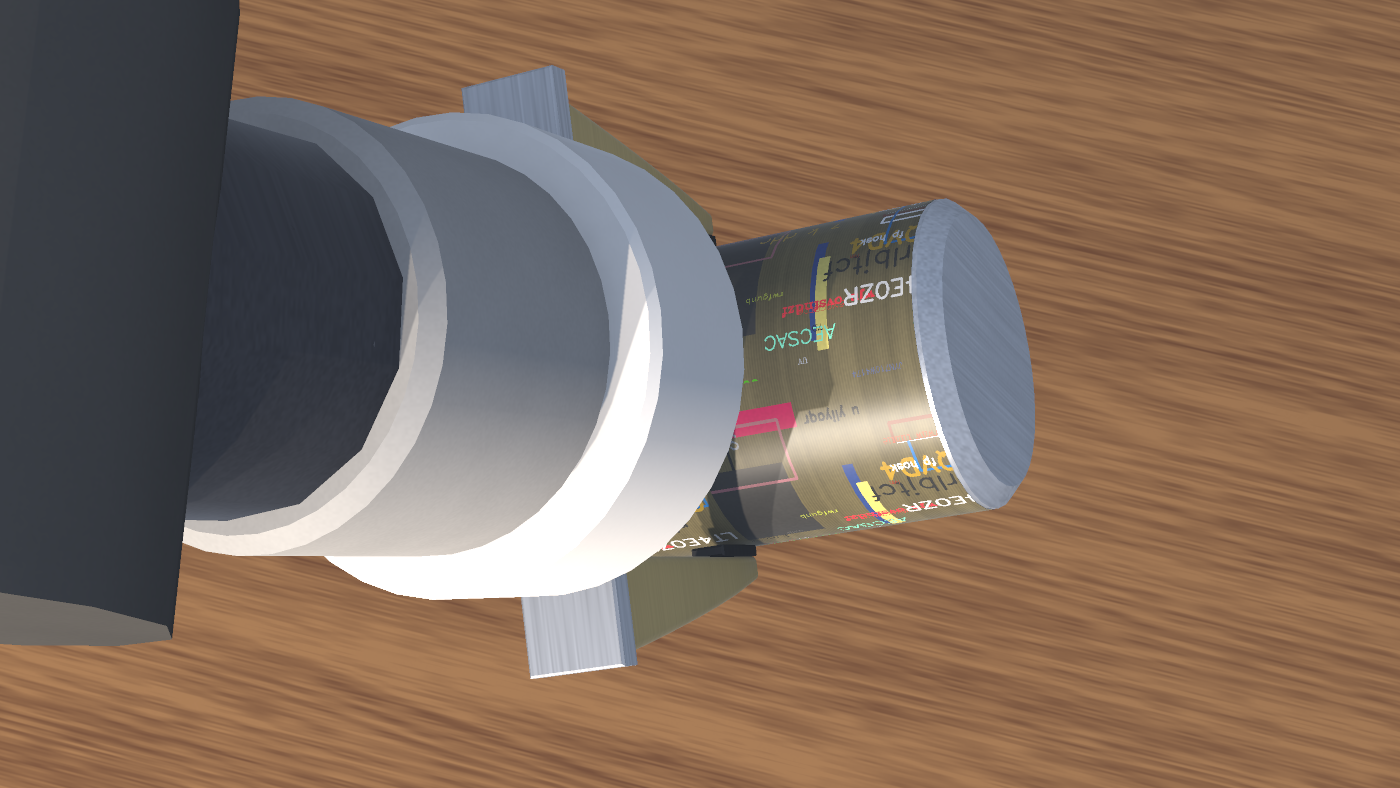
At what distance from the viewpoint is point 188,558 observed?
67.9 centimetres

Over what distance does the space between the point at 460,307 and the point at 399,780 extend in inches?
13.78

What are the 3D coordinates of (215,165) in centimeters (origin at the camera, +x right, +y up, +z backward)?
(-5.9, 2.8, -28.5)

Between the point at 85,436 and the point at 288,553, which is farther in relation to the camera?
the point at 288,553

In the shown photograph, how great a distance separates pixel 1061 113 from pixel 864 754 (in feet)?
0.66

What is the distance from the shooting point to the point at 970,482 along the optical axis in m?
0.47

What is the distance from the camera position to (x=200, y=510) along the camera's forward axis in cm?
33.0

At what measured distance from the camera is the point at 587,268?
1.253 feet

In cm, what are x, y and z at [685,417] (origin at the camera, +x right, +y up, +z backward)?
(-0.2, -0.4, -39.5)

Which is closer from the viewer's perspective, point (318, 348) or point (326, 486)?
point (318, 348)

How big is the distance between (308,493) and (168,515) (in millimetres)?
66

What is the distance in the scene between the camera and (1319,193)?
0.69m

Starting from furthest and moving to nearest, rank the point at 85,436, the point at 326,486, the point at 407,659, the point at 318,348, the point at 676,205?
the point at 407,659, the point at 676,205, the point at 326,486, the point at 318,348, the point at 85,436

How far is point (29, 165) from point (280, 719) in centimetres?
43.1

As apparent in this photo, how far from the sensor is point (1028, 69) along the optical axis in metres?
0.70

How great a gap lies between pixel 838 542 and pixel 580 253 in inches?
12.02

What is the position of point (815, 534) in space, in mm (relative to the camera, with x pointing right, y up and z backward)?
(25, -30, -497)

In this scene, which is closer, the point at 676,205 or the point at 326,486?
the point at 326,486

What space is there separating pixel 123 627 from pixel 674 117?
44.3 cm

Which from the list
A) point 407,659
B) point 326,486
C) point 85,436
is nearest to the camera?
point 85,436

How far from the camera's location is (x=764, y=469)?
1.567ft

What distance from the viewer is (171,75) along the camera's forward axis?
0.27 metres

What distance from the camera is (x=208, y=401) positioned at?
0.30 meters
